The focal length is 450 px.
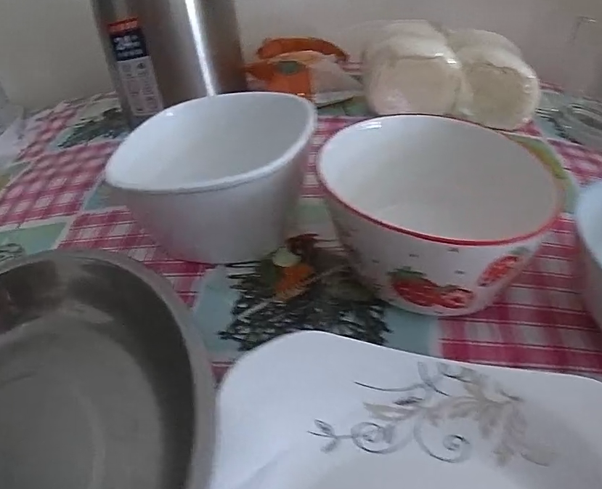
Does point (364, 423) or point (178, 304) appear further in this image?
point (178, 304)

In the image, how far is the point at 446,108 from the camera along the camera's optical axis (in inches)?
13.81

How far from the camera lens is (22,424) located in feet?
0.585

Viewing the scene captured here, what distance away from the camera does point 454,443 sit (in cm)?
14.9

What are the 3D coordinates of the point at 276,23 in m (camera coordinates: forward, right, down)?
(0.515, -0.031, -0.283)

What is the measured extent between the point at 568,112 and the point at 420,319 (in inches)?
12.06

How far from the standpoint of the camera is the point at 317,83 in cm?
37.5

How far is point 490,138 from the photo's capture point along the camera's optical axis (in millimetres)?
227

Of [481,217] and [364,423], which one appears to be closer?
[364,423]

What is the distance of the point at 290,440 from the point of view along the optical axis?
14.9 centimetres

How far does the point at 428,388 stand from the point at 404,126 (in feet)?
0.493

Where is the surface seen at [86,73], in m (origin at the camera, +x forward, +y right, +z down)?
(0.552, -0.293, -0.261)

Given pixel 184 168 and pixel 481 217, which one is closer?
pixel 481 217

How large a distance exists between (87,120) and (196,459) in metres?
0.458

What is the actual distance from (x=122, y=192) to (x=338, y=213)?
0.107 m

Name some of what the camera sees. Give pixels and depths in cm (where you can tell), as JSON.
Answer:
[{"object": "steel plate", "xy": [9, 434], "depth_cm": 17.5}, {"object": "white bowl", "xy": [213, 172]}, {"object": "strawberry bowl", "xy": [438, 209], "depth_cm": 25.3}]

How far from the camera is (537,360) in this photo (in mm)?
183

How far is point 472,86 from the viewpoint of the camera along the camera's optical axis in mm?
333
